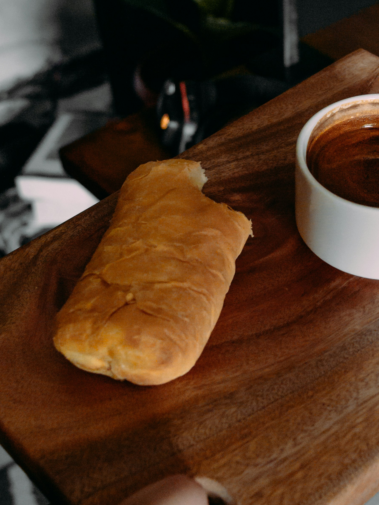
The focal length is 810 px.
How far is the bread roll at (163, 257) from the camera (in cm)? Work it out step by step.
Opposite edges: (199, 163), (93, 372)
Real size ≈ 17.3 cm
Size in pixels = √((199 - 93)² + (372 - 163)²) = 234 px
Distance from the camera = focal length · real size / size in pixels = 810 · 17.3 / 234 = 59.9 cm
